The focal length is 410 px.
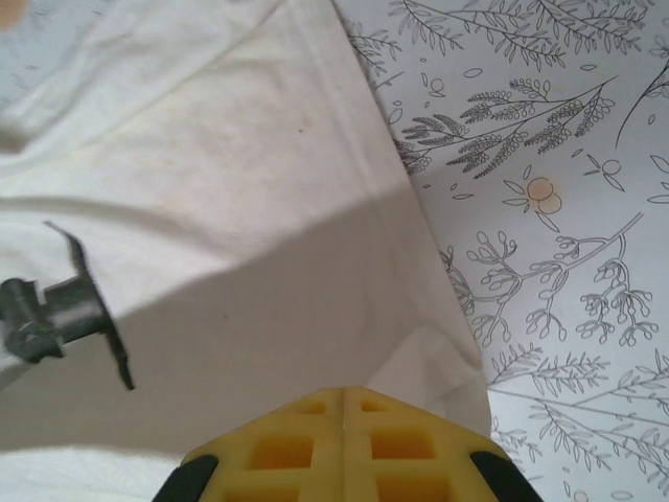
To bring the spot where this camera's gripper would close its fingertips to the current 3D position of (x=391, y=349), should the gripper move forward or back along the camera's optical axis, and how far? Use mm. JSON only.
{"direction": "forward", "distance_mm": 111}

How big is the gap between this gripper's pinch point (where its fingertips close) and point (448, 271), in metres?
0.12

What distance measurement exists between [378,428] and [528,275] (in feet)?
0.46

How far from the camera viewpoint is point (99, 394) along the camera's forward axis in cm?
25.6

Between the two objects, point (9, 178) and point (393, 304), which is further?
point (9, 178)

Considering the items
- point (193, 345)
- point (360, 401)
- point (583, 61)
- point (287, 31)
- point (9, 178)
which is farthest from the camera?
point (9, 178)

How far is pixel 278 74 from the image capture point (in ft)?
0.69

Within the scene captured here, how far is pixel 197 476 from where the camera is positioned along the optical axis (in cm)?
5.8

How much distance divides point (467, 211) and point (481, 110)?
47mm

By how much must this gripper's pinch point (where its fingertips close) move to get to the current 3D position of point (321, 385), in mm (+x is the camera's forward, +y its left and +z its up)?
(123, 10, -36)

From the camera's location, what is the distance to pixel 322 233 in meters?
0.21

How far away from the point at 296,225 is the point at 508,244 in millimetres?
104

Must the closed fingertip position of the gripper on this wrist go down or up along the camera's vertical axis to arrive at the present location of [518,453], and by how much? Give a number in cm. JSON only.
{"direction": "down", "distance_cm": 6.1}

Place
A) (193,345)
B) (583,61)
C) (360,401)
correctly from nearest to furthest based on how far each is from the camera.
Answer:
1. (360,401)
2. (583,61)
3. (193,345)

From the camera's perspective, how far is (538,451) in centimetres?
18.9

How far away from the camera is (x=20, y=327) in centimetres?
27.1

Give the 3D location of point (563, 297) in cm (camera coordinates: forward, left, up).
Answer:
(18.2, -10.2, -2.1)

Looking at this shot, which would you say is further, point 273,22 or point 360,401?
point 273,22

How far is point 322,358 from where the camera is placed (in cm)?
21.5

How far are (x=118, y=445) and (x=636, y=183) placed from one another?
31.4 cm

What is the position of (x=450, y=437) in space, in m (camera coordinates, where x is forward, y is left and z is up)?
(0.067, -0.019, -0.031)

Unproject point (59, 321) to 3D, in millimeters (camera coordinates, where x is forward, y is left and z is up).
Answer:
(262, 181, -46)

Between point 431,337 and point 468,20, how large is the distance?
0.488 feet

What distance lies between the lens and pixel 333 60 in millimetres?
203

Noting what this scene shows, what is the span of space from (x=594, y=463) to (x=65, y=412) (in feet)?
1.00

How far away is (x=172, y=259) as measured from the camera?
23.7 cm

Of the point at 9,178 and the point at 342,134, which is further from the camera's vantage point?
the point at 9,178
